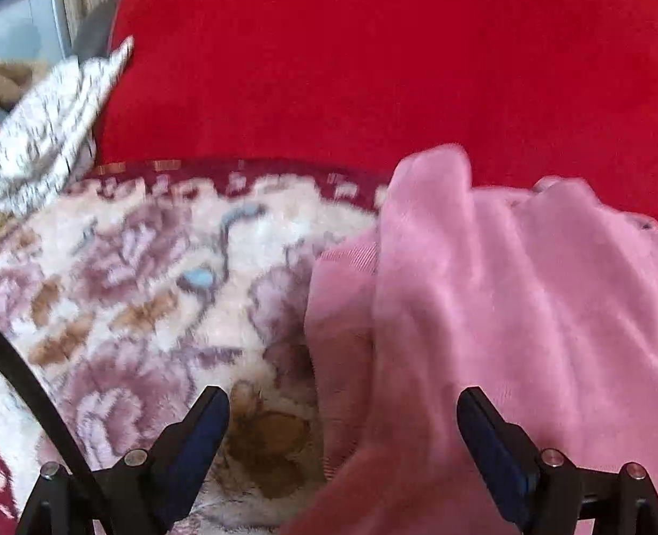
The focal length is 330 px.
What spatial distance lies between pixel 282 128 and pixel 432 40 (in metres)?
0.208

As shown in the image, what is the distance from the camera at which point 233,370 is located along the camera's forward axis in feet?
0.533

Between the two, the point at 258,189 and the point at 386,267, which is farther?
the point at 258,189

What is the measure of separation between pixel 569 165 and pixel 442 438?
0.345 metres

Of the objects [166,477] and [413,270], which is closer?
[166,477]

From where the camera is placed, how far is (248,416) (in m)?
0.147

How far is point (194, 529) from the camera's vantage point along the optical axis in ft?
0.349

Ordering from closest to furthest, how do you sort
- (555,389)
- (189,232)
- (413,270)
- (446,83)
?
1. (555,389)
2. (413,270)
3. (189,232)
4. (446,83)

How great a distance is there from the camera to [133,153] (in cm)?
41.7

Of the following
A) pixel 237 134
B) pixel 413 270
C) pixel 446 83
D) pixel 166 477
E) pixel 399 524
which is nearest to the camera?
pixel 166 477

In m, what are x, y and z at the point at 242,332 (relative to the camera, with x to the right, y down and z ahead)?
(-0.049, 0.036, 0.178)

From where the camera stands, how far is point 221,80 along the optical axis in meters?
0.367

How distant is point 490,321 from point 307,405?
0.331 ft

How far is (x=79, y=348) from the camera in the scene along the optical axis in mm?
182

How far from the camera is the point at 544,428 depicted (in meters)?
0.097

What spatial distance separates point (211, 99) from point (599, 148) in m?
0.482

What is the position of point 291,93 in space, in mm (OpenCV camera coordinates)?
(-46, -208, 350)

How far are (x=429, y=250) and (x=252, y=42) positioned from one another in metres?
0.370

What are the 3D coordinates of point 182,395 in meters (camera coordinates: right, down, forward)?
(-0.078, 0.065, 0.151)

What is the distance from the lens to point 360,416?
13.0 cm

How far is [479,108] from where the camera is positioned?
0.306m

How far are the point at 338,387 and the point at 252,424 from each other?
0.047 metres

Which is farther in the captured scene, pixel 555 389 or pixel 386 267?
pixel 386 267
